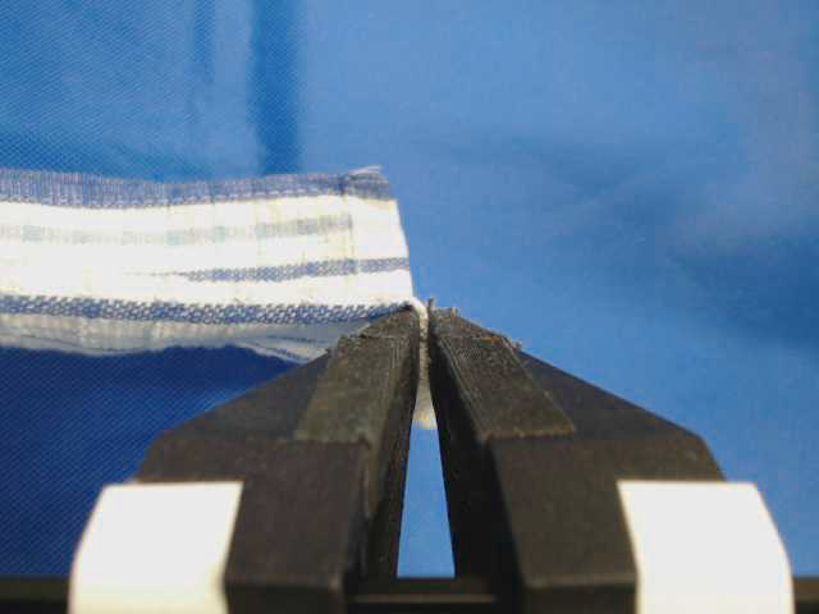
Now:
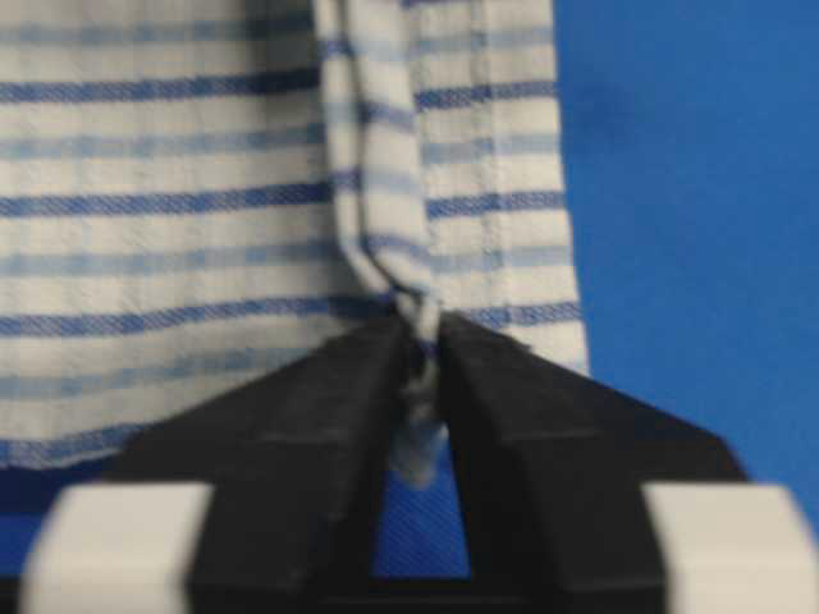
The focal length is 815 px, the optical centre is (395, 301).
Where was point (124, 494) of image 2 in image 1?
on the gripper
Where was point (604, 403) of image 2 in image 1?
on the gripper
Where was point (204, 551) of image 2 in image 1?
on the gripper
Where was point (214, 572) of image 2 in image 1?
on the gripper
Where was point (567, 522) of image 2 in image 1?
on the gripper
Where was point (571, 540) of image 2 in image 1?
on the gripper
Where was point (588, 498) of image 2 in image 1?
on the gripper
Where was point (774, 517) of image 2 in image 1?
on the gripper
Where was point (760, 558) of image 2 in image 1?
on the gripper
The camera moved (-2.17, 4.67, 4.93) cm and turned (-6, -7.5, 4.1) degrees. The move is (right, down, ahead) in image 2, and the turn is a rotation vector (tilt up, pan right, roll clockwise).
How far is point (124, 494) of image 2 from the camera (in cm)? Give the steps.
In image 1: it moves with the camera, so can't triangulate
Estimated depth ~ 7.1 cm
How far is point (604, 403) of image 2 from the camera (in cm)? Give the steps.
In image 1: it moves with the camera, so can't triangulate
Estimated depth ~ 9.3 cm
